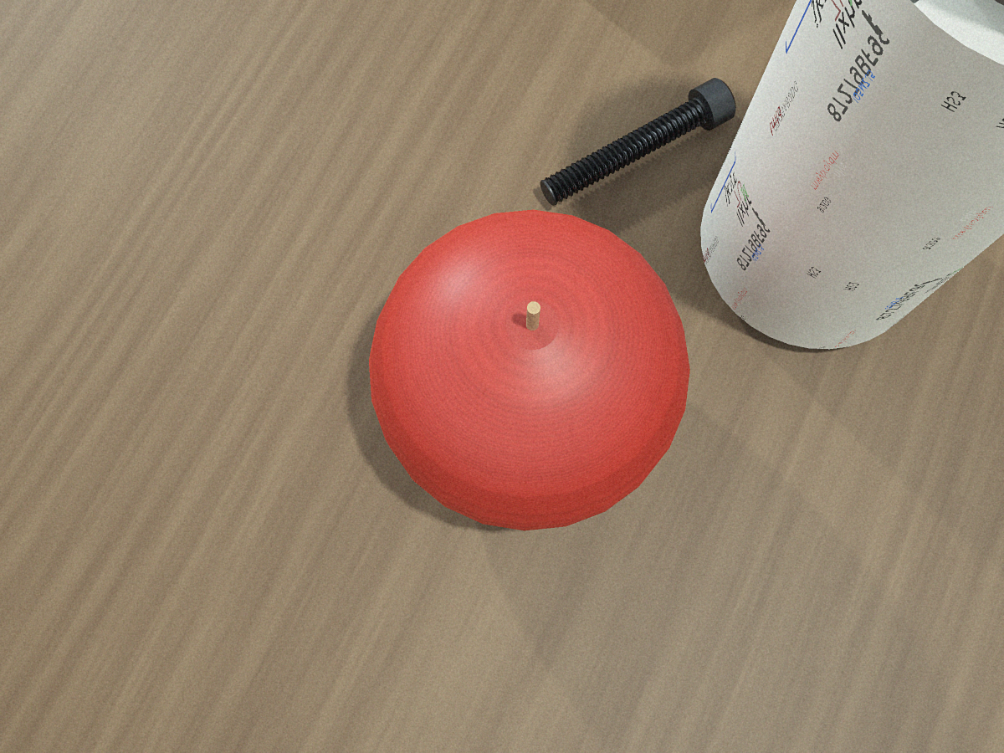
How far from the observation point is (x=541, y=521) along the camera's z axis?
0.215 metres

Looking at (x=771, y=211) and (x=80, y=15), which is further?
(x=80, y=15)

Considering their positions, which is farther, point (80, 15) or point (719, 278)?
point (80, 15)

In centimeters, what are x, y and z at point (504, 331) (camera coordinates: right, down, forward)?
(0.1, -0.9, 19.7)

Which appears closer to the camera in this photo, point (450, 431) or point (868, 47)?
point (868, 47)

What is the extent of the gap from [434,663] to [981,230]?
0.156 metres

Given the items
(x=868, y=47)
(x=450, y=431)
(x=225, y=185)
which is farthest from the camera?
(x=225, y=185)

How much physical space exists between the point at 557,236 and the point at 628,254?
17 mm

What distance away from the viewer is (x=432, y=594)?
250 millimetres

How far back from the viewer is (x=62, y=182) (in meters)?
0.280

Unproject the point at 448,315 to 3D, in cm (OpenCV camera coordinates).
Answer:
(-1.1, -1.2, 20.2)

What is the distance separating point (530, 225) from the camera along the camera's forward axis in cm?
21.1

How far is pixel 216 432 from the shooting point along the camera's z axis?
0.261m

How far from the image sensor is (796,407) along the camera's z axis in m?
0.262

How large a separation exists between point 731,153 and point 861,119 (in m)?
0.068

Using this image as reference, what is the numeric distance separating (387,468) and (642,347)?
85mm

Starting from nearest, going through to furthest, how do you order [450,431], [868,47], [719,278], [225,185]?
[868,47]
[450,431]
[719,278]
[225,185]

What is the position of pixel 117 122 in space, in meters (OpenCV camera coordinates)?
(-0.110, -0.072, 0.285)

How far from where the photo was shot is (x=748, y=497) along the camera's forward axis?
25.6 centimetres

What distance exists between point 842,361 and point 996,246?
56 millimetres

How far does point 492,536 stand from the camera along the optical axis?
253 millimetres

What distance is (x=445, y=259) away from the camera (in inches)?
8.25
